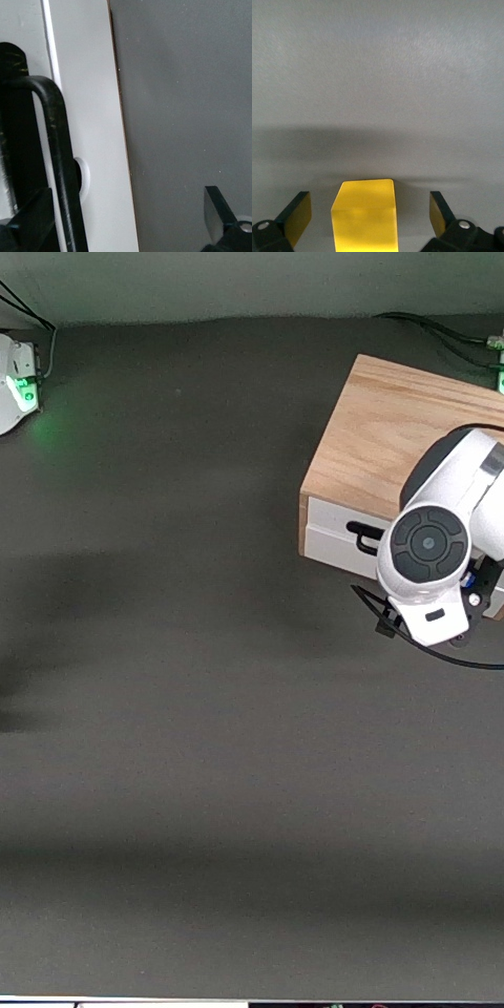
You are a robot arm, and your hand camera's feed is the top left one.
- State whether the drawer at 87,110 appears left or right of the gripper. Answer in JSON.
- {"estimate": "left"}
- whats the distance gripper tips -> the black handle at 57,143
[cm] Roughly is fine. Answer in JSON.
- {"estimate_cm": 6}
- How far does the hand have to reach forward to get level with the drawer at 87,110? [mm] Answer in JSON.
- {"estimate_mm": 73}
